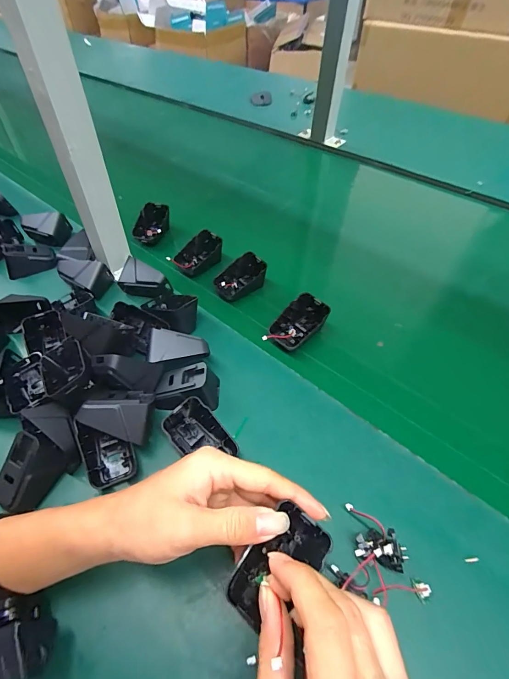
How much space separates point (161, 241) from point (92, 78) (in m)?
0.827

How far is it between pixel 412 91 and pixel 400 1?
25.2 cm

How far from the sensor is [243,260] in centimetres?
51.4

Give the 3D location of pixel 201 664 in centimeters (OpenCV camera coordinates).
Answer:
(-4.0, 22.7, 25.8)

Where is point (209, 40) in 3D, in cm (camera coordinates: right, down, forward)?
(-22.8, -140.9, 164.4)

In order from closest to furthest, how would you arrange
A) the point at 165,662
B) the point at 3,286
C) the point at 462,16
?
the point at 165,662 → the point at 3,286 → the point at 462,16

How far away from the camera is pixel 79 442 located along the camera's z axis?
32.5 cm

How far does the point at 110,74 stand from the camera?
41.27 inches

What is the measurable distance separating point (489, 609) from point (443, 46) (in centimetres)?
135.7

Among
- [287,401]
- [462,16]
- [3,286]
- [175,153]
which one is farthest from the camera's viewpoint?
[462,16]

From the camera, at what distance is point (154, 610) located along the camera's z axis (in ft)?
0.912

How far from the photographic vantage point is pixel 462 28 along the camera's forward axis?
1.036 m

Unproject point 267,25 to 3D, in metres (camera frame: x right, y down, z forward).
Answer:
(0.048, -1.589, 1.794)

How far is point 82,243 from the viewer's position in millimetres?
501

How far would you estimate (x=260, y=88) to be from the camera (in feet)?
3.266

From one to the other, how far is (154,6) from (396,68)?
1.137 metres

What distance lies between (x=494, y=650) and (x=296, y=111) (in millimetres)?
1023

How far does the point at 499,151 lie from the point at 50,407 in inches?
36.41

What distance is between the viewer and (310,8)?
1804mm

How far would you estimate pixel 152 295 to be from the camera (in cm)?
47.9

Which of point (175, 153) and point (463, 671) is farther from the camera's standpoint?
point (175, 153)

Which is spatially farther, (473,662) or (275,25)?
(275,25)
